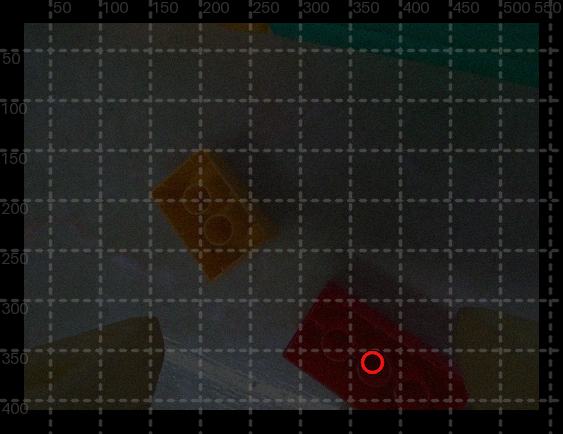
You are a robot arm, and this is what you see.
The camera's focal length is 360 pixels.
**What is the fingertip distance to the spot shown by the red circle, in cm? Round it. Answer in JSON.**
{"value_cm": 6}

